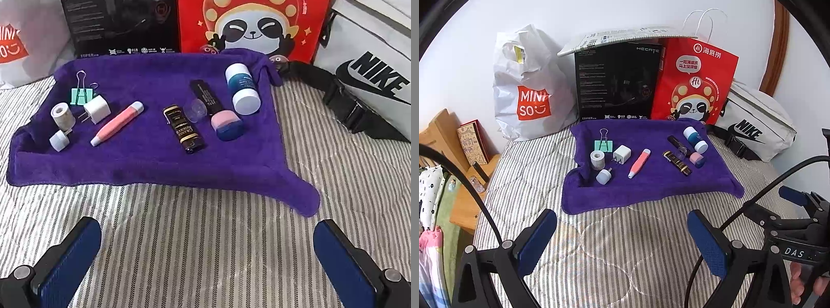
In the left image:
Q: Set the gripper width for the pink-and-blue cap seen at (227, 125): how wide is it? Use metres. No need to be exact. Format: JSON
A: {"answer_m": 0.03}
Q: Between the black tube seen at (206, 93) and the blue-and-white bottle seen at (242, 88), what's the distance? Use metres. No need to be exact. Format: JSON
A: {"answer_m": 0.06}
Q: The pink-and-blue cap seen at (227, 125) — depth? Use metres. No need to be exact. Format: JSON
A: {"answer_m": 0.30}
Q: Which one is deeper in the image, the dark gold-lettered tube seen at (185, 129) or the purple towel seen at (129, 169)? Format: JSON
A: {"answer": "dark gold-lettered tube"}
